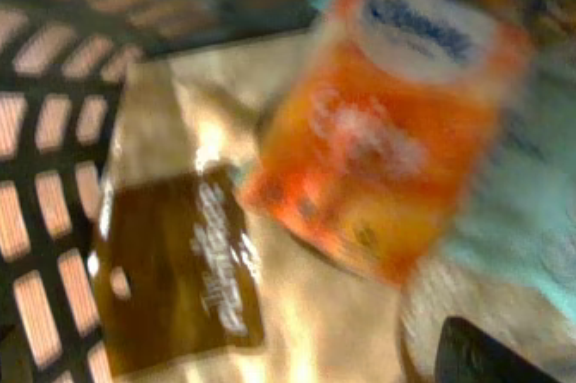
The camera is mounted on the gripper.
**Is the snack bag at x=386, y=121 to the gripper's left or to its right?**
right

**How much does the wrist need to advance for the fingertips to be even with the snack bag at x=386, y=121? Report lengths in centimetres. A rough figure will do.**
6 cm

